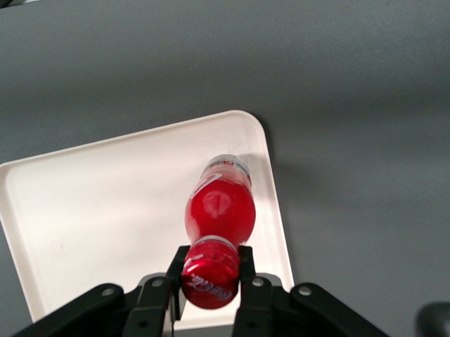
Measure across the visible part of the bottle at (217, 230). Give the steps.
True size ≈ 4.2 cm
Opposite edges: (186, 229), (250, 233)
Size in pixels = √((250 - 186)² + (233 - 229)²) = 64 px
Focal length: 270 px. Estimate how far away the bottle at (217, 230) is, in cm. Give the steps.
Depth = focal length · true size / size in pixels = 270 · 4.2 / 64 = 17.7 cm
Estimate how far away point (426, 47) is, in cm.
28.7
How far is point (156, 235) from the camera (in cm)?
35.2
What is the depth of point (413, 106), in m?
0.298
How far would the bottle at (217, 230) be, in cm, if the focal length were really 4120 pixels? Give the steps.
Depth = focal length · true size / size in pixels = 4120 · 4.2 / 64 = 270.4 cm
